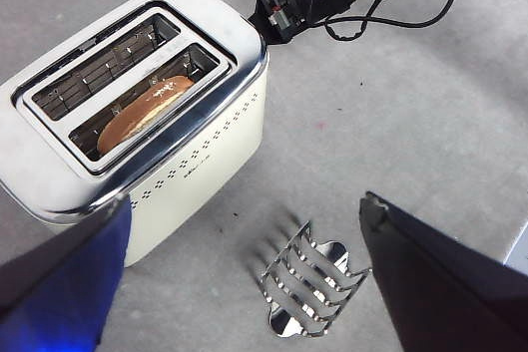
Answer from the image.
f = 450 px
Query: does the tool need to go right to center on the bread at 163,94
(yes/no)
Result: no
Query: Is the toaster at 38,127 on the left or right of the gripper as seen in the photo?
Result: left
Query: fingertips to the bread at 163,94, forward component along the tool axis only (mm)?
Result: 258
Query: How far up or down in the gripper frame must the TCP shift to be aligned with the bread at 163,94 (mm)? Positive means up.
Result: -46
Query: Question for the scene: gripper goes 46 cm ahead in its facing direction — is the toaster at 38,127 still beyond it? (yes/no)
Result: no
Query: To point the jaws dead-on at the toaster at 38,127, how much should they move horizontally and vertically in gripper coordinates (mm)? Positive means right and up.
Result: [-171, -66]
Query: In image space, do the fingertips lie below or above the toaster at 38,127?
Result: below
